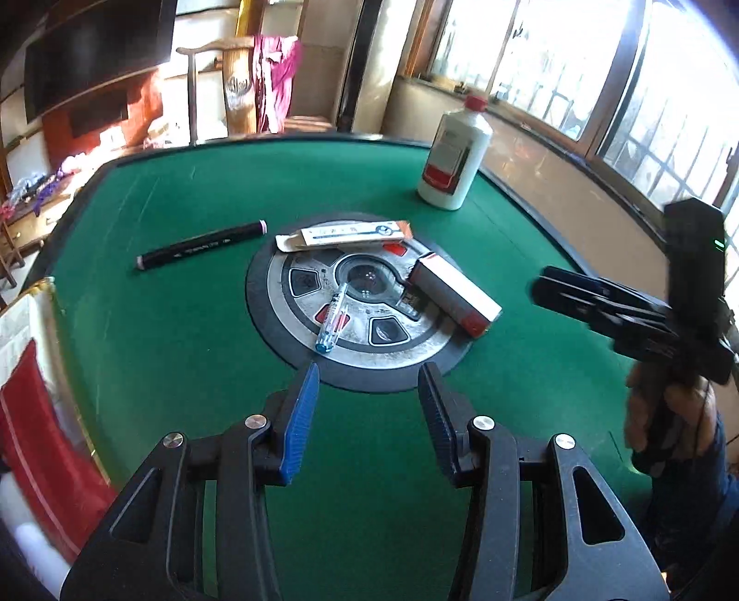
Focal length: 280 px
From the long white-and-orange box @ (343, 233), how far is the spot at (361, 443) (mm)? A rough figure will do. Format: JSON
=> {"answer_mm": 202}
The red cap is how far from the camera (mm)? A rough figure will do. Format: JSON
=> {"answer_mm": 302}
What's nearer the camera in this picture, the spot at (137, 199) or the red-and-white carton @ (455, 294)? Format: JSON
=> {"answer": "red-and-white carton @ (455, 294)"}
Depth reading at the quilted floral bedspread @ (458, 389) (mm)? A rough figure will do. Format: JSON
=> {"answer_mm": null}
